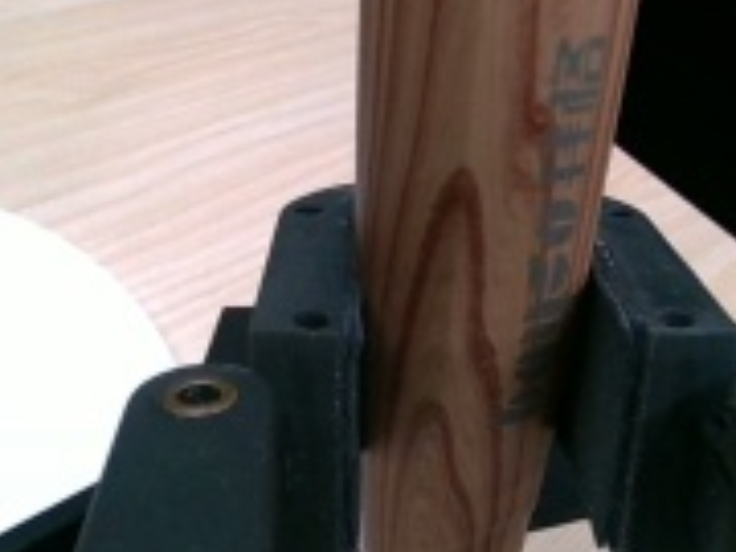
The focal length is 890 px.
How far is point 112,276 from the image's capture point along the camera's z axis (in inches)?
12.01

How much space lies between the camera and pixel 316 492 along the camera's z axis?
3.33 inches

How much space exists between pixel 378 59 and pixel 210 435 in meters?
0.04

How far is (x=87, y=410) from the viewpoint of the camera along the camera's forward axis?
26.9 cm

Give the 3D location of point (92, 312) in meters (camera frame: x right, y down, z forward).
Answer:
(-0.090, 0.012, 0.294)

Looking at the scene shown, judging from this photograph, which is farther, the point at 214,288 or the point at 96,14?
the point at 96,14

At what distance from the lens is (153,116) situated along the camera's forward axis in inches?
15.28

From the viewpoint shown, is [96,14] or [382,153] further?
[96,14]

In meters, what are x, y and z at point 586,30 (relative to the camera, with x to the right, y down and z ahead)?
(0.019, -0.021, 0.076)

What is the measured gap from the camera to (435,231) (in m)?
0.08

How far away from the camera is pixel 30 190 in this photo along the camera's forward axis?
1.113 ft

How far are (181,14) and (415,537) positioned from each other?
398 mm

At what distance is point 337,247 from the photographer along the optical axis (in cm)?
9.7

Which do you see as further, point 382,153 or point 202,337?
point 202,337

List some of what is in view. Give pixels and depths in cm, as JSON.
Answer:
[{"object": "whisk", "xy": [496, 145], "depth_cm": 8.0}]

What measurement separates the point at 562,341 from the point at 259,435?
3.7 cm

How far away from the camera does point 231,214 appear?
1.176ft
